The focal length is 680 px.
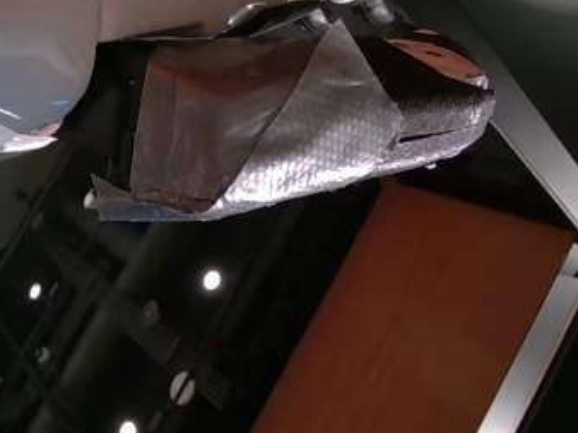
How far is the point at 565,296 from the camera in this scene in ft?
1.97

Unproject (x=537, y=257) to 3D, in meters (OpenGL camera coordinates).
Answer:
(0.221, -0.037, -0.616)

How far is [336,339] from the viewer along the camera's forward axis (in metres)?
0.76

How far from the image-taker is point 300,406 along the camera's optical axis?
2.451 ft

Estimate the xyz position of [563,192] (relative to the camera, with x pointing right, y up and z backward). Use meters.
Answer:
(0.212, 0.019, -0.536)

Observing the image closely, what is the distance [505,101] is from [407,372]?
0.31 meters

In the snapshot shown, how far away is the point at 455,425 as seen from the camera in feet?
2.00

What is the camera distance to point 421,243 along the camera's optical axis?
28.76 inches

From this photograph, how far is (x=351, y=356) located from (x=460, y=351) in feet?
0.43

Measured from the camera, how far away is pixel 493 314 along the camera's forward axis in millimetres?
629

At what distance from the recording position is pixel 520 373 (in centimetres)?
59.5

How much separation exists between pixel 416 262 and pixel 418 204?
7.0cm

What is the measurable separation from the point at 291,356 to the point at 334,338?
0.06 meters

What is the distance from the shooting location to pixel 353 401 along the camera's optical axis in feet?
2.30

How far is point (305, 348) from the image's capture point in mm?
778

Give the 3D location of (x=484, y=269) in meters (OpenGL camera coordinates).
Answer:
(0.186, -0.050, -0.657)
